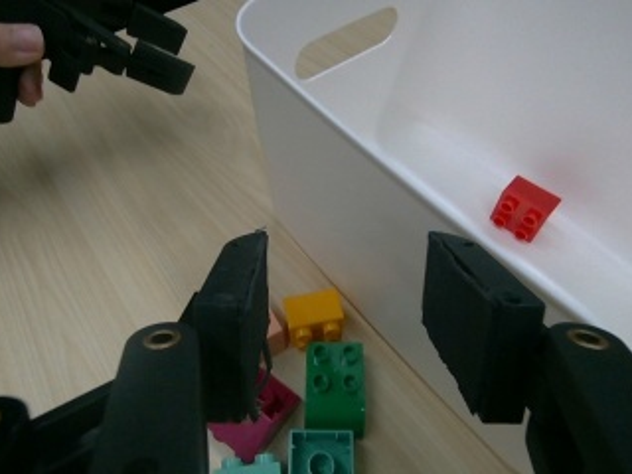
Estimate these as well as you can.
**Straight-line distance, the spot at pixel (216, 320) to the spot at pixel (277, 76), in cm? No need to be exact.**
The distance is about 13 centimetres.

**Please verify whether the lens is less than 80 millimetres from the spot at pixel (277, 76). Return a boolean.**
False

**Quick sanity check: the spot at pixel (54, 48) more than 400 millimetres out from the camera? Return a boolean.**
False

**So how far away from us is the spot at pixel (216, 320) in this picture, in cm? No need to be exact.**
Maybe 7 centimetres.

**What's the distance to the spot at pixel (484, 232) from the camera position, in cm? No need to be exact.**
Roughly 30 centimetres.

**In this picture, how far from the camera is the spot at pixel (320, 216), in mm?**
222 millimetres or so.

